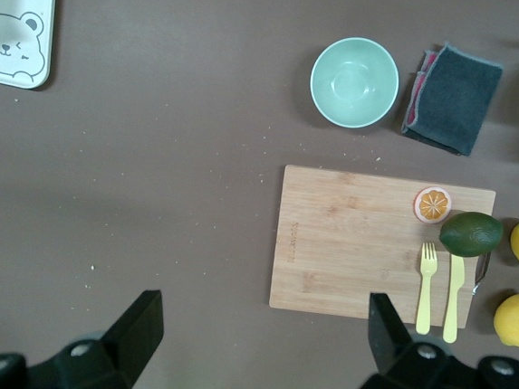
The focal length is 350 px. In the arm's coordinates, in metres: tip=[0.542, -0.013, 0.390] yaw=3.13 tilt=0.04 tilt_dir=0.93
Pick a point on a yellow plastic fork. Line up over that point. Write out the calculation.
Yellow plastic fork: at (427, 253)
Going straight down, the gripper lands at: (288, 176)
Gap right in the picture ~ 0.216 m
Gap up in the picture ~ -0.121 m
Picture right, in the arm's axes = (cos(yaw), sin(yaw)) = (cos(3.13), sin(3.13)) = (-1.000, 0.012)
Picture up, in the arm's axes = (-sin(yaw), cos(yaw)) = (-0.012, -1.000)
Move = gap right * picture right + gap up * picture up = 0.216 * (-1.000, 0.012) + (-0.121) * (-0.012, -1.000) = (-0.215, 0.124) m
New position = tip + move = (0.542, -0.013) + (-0.215, 0.124) = (0.327, 0.111) m
Distance to move = sqrt((-0.215)**2 + 0.124**2) = 0.248 m
Lined up before moving (within 0.02 m)? 0.248 >= 0.02, so no
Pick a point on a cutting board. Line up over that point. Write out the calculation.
Cutting board: at (350, 237)
Going straight down, the gripper lands at: (288, 176)
Gap right in the picture ~ 0.098 m
Gap up in the picture ~ -0.098 m
Picture right, in the arm's axes = (cos(yaw), sin(yaw)) = (cos(3.13), sin(3.13)) = (-1.000, 0.012)
Picture up, in the arm's axes = (-sin(yaw), cos(yaw)) = (-0.012, -1.000)
Move = gap right * picture right + gap up * picture up = 0.098 * (-1.000, 0.012) + (-0.098) * (-0.012, -1.000) = (-0.097, 0.099) m
New position = tip + move = (0.542, -0.013) + (-0.097, 0.099) = (0.445, 0.086) m
Distance to move = sqrt((-0.097)**2 + 0.099**2) = 0.139 m
Lined up before moving (within 0.02 m)? 0.139 >= 0.02, so no
